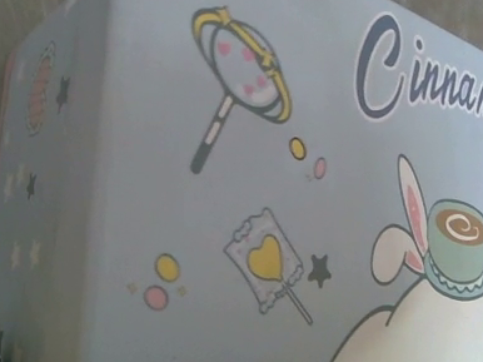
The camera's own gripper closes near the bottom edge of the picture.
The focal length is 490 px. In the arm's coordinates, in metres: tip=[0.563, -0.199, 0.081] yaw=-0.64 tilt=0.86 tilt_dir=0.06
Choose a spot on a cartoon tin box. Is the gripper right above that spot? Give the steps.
Cartoon tin box: pixel (282, 206)
Going straight down, the gripper lands at: (244, 355)
Gap right in the picture ≈ -0.002 m
Gap up in the picture ≈ 0.028 m
Picture right, in the arm's axes = (cos(yaw), sin(yaw)) = (cos(-0.64), sin(-0.64)) = (0.802, -0.597)
Picture up, in the arm's axes = (-sin(yaw), cos(yaw)) = (0.597, 0.802)
Move = gap right × picture right + gap up × picture up = -0.002 × (0.802, -0.597) + 0.028 × (0.597, 0.802) = (0.015, 0.024) m
Goal = tip + move = (0.563, -0.199) + (0.015, 0.024) = (0.578, -0.175) m
Distance to move = √(0.015² + 0.024²) = 0.028 m
Lined up (within 0.02 m)? 0.028 ≥ 0.02, so no
